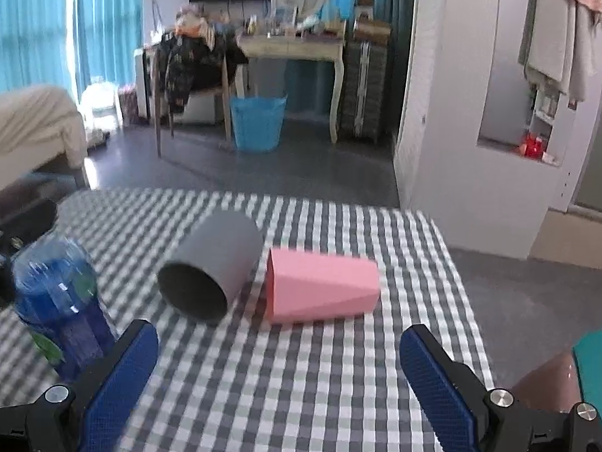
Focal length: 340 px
Suppose the grey cup were placed in the blue bottle at pixel (54,275)'s spot. Would it appear larger in the camera image than it does now?
yes
From the camera's angle, does the blue bottle at pixel (54,275) head right if it's pushed away from the grey cup?
no
To narrow the gap between the blue bottle at pixel (54,275) and the grey cup by nudging only the grey cup, which side of the grey cup do you touch, left or right, in the camera's view?
right
